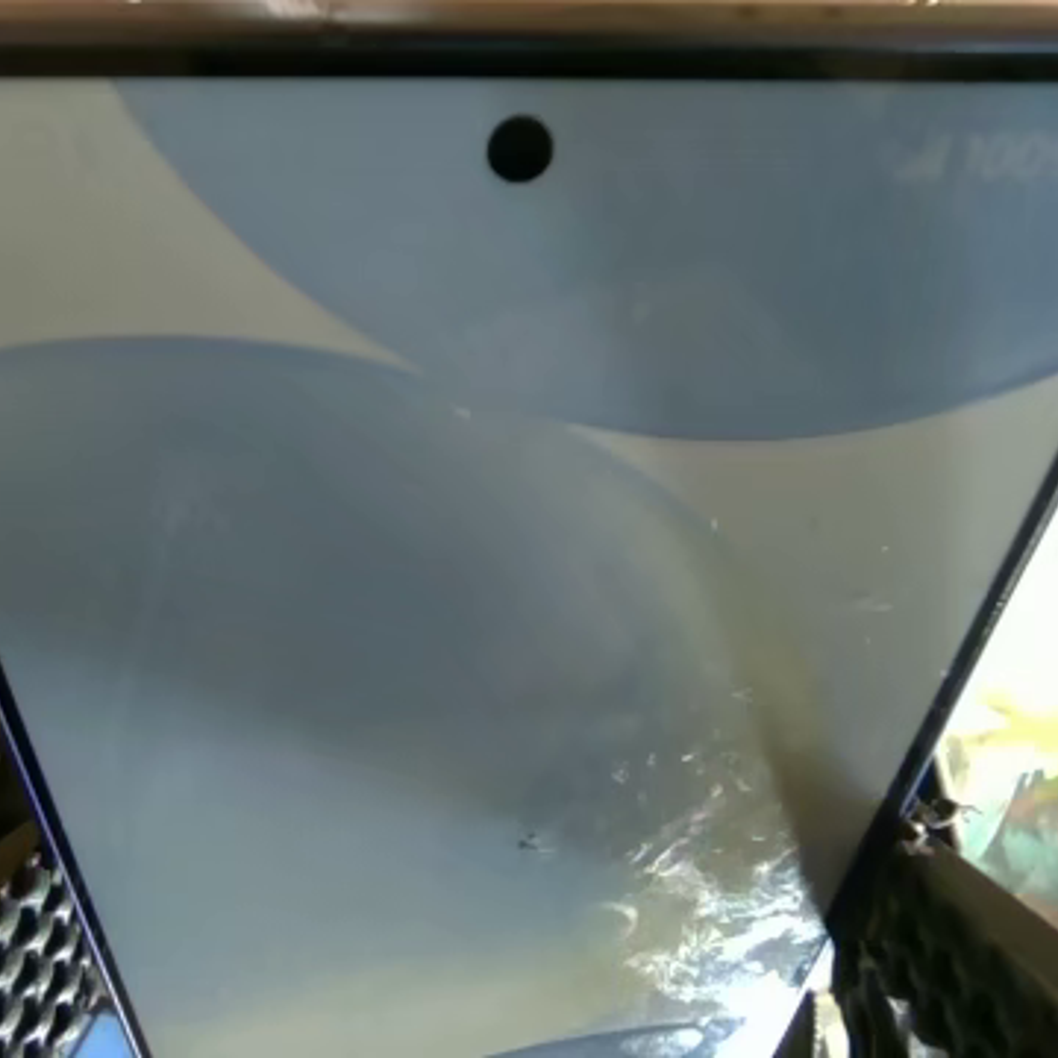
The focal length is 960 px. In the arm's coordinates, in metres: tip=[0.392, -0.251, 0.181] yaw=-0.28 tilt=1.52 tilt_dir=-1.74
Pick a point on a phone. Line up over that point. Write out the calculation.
Phone: at (498, 368)
Going straight down, the gripper lands at: (417, 868)
Error right in the image ~ 0.049 m
Error up in the image ~ 0.018 m
Image right, in the arm's axes = (cos(yaw), sin(yaw)) = (cos(-0.28), sin(-0.28)) = (0.961, -0.276)
Image up, in the arm's axes = (-sin(yaw), cos(yaw)) = (0.276, 0.961)
Move = error right * image right + error up * image up = 0.049 * (0.961, -0.276) + 0.018 * (0.276, 0.961) = (0.052, 0.004) m
New position = tip + move = (0.392, -0.251) + (0.052, 0.004) = (0.444, -0.247) m
Distance to move = sqrt(0.052**2 + 0.004**2) = 0.052 m
Lined up before the move (within 0.02 m)? 0.052 >= 0.02, so no
